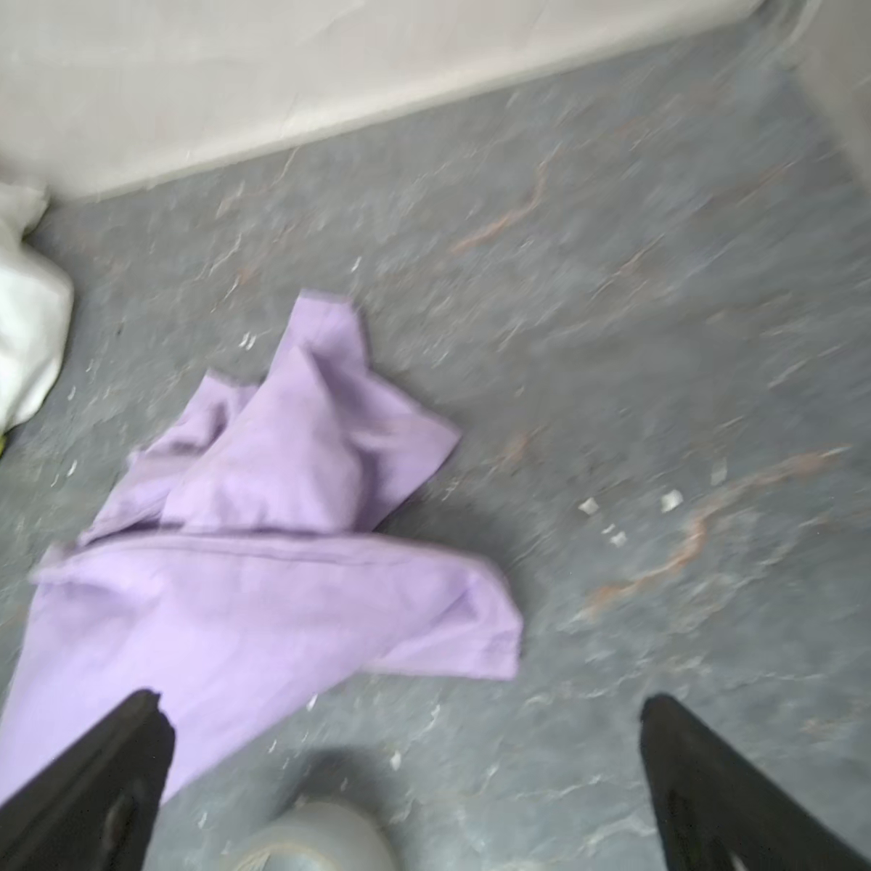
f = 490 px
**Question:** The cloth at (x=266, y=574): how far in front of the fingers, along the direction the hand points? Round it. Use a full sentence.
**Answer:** To be level with the cloth at (x=266, y=574), the gripper must still advance 13 cm.

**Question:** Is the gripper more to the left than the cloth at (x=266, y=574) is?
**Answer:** No.

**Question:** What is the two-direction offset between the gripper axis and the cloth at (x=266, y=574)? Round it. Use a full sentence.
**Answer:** Move the gripper 7 cm to the left and 9 cm down.

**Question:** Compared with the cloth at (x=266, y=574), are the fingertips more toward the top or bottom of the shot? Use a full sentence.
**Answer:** The fingertips are nearer the bottom of the shot than the cloth at (x=266, y=574).

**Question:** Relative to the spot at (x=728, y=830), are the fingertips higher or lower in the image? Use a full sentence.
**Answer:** In the image, the fingertips appear higher than the spot at (x=728, y=830).

